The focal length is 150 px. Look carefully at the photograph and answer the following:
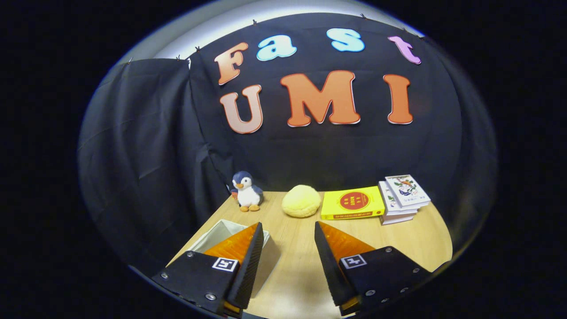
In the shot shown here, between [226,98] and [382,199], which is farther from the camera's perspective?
[226,98]

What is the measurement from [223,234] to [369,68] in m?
1.020

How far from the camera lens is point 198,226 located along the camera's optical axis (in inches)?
36.21

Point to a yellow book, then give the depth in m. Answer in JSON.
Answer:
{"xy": [353, 203], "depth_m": 0.568}

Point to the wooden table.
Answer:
(412, 239)

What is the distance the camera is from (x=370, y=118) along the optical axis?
0.584 metres

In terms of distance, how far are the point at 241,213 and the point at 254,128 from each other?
56.3cm

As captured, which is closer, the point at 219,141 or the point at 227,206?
the point at 227,206

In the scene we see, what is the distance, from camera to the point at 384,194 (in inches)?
21.57

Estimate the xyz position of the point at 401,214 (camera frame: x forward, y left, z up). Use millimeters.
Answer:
(422, -463, -228)

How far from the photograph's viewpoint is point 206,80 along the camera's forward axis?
78.1cm

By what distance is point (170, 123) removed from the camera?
0.756 meters

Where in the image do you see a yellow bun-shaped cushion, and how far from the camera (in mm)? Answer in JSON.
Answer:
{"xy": [301, 200], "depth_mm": 586}

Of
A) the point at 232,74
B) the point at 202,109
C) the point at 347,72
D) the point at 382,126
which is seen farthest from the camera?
the point at 202,109

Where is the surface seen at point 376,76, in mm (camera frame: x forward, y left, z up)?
(469, -426, 489)

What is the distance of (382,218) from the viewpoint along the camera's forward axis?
1.547 feet

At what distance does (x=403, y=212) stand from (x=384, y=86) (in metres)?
0.657

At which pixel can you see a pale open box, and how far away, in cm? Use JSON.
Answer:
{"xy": [217, 232], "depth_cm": 39.5}

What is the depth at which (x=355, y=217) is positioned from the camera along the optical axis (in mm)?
521

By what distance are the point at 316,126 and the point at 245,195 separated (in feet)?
1.760

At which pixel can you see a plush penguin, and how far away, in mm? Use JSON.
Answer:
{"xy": [246, 191], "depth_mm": 695}

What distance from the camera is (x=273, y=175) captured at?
0.935 metres
